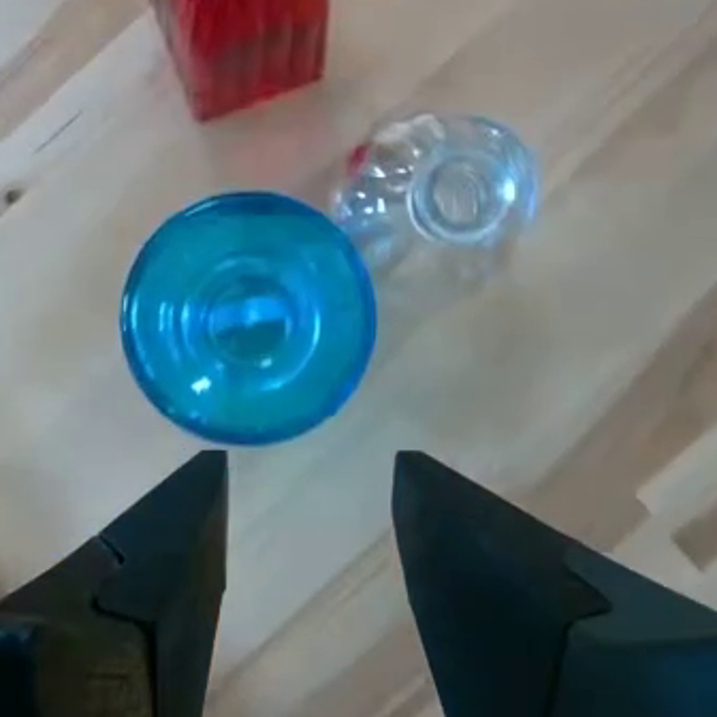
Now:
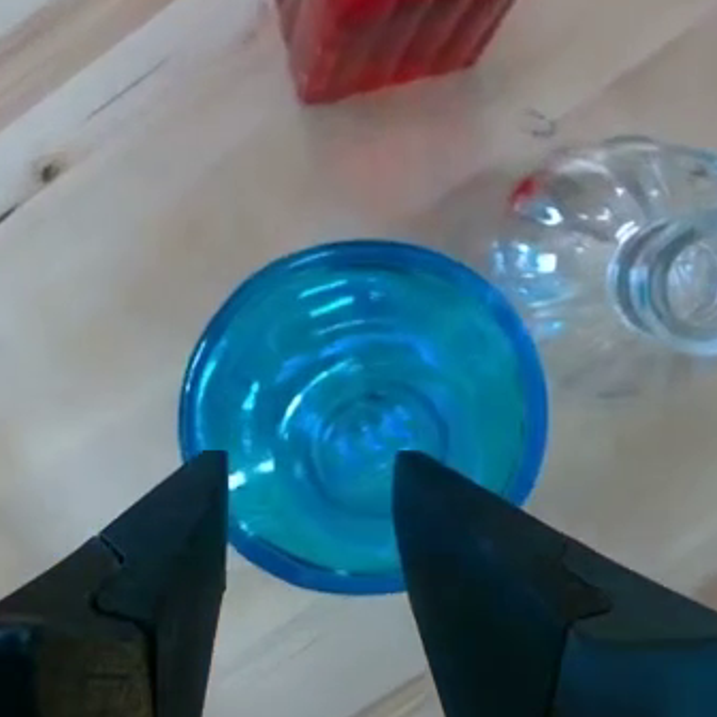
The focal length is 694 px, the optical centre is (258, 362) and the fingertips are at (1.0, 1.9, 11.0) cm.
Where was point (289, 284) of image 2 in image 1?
[186, 229]
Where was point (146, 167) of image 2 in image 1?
[86, 184]
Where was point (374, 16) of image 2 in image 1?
[225, 49]
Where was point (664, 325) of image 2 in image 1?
[443, 228]
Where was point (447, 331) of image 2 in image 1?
[298, 246]
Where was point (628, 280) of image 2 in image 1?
[416, 203]
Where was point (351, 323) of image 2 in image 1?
[231, 248]
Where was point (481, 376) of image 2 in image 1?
[322, 273]
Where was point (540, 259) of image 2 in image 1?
[374, 203]
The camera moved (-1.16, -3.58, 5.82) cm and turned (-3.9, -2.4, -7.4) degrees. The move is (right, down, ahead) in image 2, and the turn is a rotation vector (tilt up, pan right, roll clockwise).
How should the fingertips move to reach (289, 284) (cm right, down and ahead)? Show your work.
Match in image 1: (186, 229)
Lens distortion: small
With the camera's turn undone = (186, 229) rotated by (3.9, 2.4, 7.4) degrees = (235, 173)
Shift in y = 173 - 284 = -111 px
Pixels from centre = 173 - 362 = -189 px
Depth = (focal length * move down - pixels from centre * move ahead) / shift = (694 * (-3.58) - (-189) * 5.82) / (-111) = (-2484.52 - (-1099.98)) / (-111) = -1384.54 / (-111) = 12.5 cm
Right of the camera = (x - centre x) * depth / focal length = (289 - 258) * 12.5 / 694 = 0.6 cm
Down from the camera = (y - centre y) * depth / focal length = (284 - 362) * 12.5 / 694 = -1.4 cm
Offset = (right, down, depth) - fingertips = (0.6, -1.4, 12.5) - (1.0, 1.9, 11.0) = (-0.4, -3.3, 1.5) cm
Between the fingers? no
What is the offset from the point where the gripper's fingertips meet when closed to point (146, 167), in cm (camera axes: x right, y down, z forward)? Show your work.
Match in image 1: (86, 184)
Lens distortion: small
With the camera's turn undone = (86, 184) rotated by (3.9, 2.4, 7.4) degrees = (141, 115)
Shift in y = 115 - 167 = -52 px
Pixels from centre = 115 - 362 = -247 px
Depth = (focal length * move down - pixels from centre * move ahead) / shift = (694 * (-3.58) - (-247) * 5.82) / (-52) = (-2484.52 - (-1437.54)) / (-52) = -1046.98 / (-52) = 20.1 cm
Right of the camera = (x - centre x) * depth / focal length = (146 - 258) * 20.1 / 694 = -3.2 cm
Down from the camera = (y - centre y) * depth / focal length = (167 - 362) * 20.1 / 694 = -5.6 cm
Offset = (right, down, depth) - fingertips = (-3.2, -5.6, 20.1) - (1.0, 1.9, 11.0) = (-4.2, -7.5, 9.1) cm
Between the fingers? no
